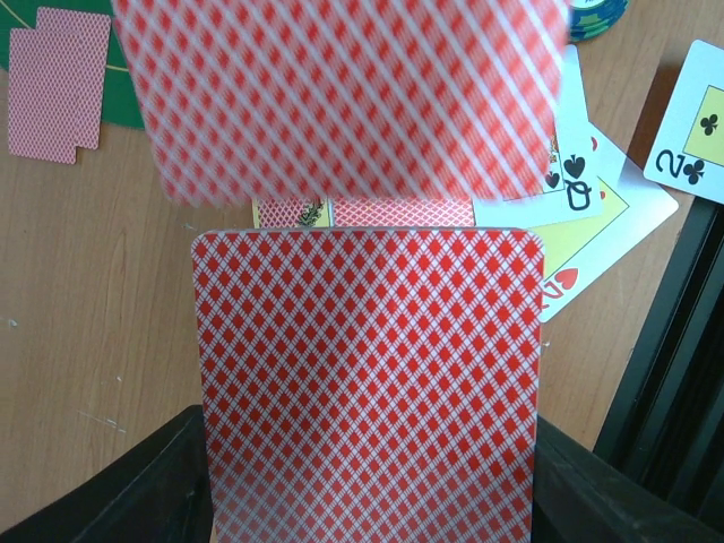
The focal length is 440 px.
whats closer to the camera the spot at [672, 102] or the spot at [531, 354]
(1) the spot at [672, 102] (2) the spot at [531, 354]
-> (2) the spot at [531, 354]
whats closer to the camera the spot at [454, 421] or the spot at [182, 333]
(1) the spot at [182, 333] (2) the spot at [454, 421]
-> (2) the spot at [454, 421]
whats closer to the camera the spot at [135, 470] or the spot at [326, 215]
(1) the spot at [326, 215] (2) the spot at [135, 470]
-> (2) the spot at [135, 470]
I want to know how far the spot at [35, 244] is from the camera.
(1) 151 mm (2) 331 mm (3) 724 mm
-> (2) 331 mm
